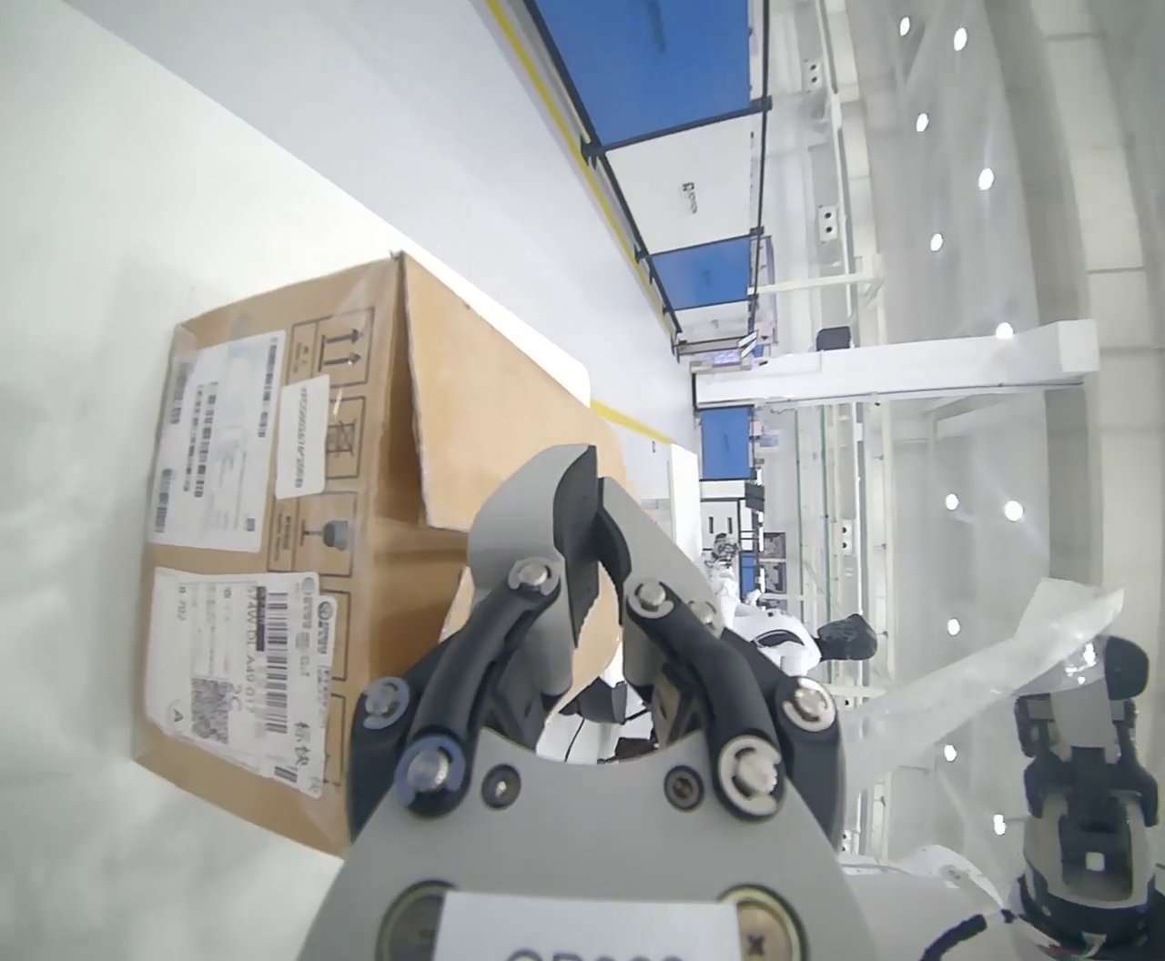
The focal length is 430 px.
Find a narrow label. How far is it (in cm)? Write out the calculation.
Position in the image: (301, 455)
Opposite edges: (299, 496), (305, 381)
Span in pixels = √((305 − 299)² + (496 − 381)²) = 115 px
True span ≈ 5.0 cm
Distance from the camera = focal length × true span ÷ span in pixels = 430 × 5.0 ÷ 115 = 18.7 cm
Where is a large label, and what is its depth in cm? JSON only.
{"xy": [212, 475], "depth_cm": 19.7}
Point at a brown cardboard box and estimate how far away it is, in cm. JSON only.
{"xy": [439, 409], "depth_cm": 17.5}
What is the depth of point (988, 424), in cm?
539.5
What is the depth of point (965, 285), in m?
4.791
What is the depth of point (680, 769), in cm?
6.1
